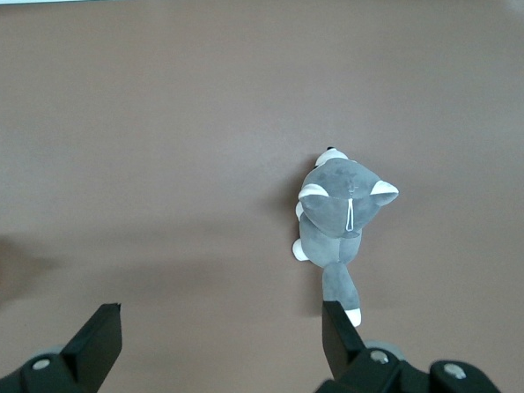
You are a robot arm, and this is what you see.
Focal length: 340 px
Operator: How far are the tips of the gripper jaws from the toy at column 343, row 195?
Robot: 34.3 cm
